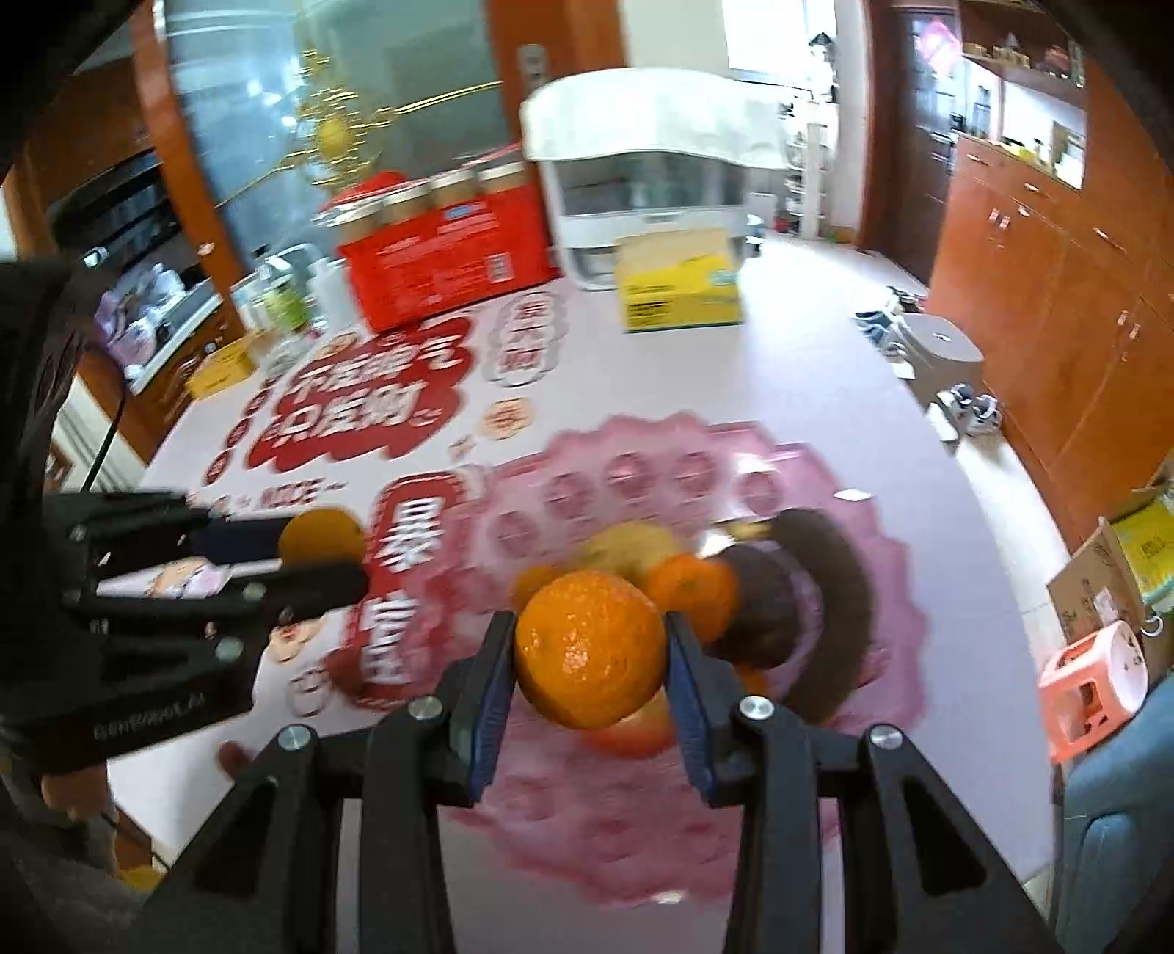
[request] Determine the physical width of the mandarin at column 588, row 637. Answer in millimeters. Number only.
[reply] 36
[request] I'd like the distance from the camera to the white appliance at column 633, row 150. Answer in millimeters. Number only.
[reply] 364
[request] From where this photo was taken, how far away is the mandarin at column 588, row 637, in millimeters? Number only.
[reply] 97
